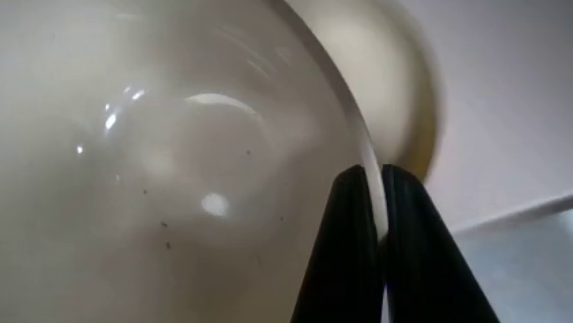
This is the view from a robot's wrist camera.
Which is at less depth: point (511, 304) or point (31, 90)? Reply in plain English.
point (31, 90)
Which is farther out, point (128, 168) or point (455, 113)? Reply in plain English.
Point (455, 113) is further away.
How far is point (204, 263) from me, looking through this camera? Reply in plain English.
I'd estimate 184 mm.
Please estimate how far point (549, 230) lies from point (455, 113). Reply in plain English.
Roughly 440 mm.
